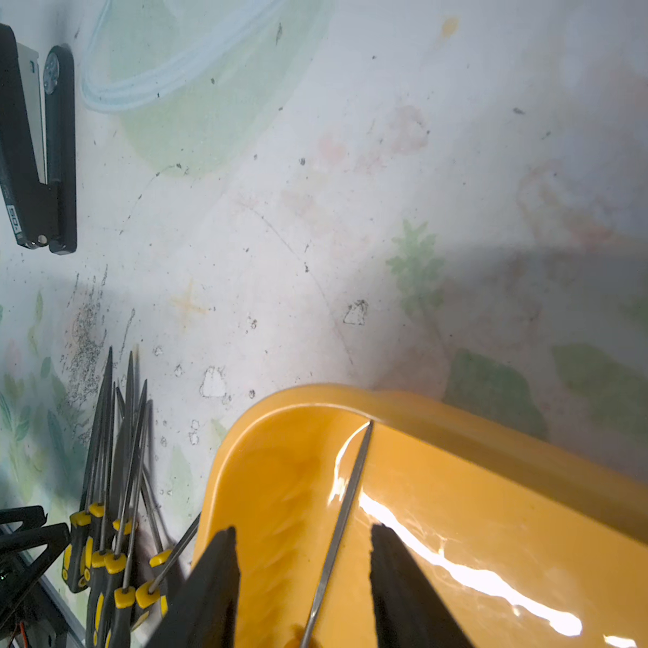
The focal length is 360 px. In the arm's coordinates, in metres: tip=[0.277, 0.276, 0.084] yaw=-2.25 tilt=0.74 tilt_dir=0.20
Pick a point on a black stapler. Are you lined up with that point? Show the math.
Black stapler: at (35, 174)
Going straight down, the gripper lands at: (390, 463)
Offset right in the image ≈ -0.269 m
Offset up in the image ≈ 0.160 m
Image right, in the arm's axes = (cos(yaw), sin(yaw)) = (cos(-2.25), sin(-2.25)) = (-0.628, -0.778)
Image up, in the arm's axes = (-sin(yaw), cos(yaw)) = (0.778, -0.628)
Move = offset right × image right + offset up × image up = -0.269 × (-0.628, -0.778) + 0.160 × (0.778, -0.628) = (0.293, 0.109) m
Goal = tip + move = (0.277, 0.276) + (0.293, 0.109) = (0.570, 0.385) m
Distance to move = √(0.293² + 0.109²) = 0.313 m
Lined up (within 0.02 m)? 0.313 ≥ 0.02, so no
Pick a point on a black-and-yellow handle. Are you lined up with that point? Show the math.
Black-and-yellow handle: at (79, 549)
Going straight down, the gripper lands at: (390, 463)
Offset right in the image ≈ -0.243 m
Offset up in the image ≈ -0.110 m
Image right, in the arm's axes = (cos(yaw), sin(yaw)) = (cos(-2.25), sin(-2.25)) = (-0.628, -0.778)
Image up, in the arm's axes = (-sin(yaw), cos(yaw)) = (0.778, -0.628)
Move = offset right × image right + offset up × image up = -0.243 × (-0.628, -0.778) + (-0.110) × (0.778, -0.628) = (0.067, 0.258) m
Goal = tip + move = (0.277, 0.276) + (0.067, 0.258) = (0.344, 0.534) m
Distance to move = √(0.067² + 0.258²) = 0.267 m
Lined up (within 0.02 m)? 0.267 ≥ 0.02, so no
